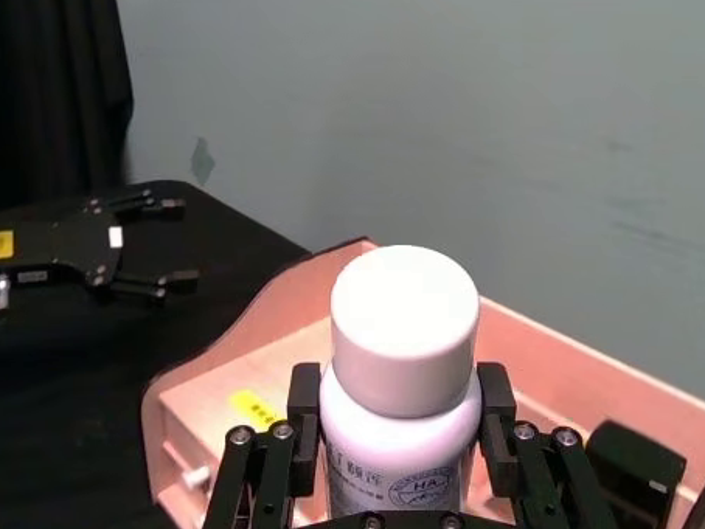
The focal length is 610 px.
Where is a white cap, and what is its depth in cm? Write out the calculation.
Position in the image: (407, 303)
Opposite edges: (405, 245), (405, 416)
Apparent span = 416 - 245 = 171 px
Physical span: about 3.8 cm
Distance from the camera = focal length * physical span / apparent span = 610 * 3.8 / 171 = 13.6 cm
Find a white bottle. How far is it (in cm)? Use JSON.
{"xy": [399, 391], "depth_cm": 13.0}
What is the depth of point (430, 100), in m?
0.571
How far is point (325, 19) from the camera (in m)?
0.652
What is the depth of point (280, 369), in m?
0.402
